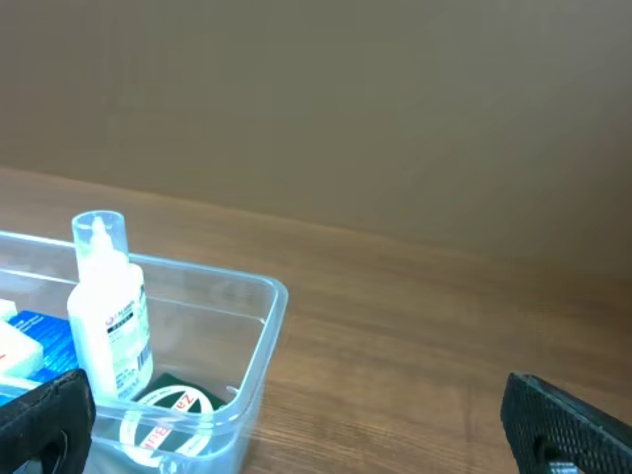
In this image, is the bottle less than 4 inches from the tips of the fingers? No
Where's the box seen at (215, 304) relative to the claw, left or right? That's left.
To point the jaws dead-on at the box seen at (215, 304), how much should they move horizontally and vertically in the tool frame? You'd move 2.8 inches to the left and 4.2 inches down.
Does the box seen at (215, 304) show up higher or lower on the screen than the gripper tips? The box seen at (215, 304) is higher in the image.
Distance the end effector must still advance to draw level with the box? Roughly 7.6 inches ahead of the tips.
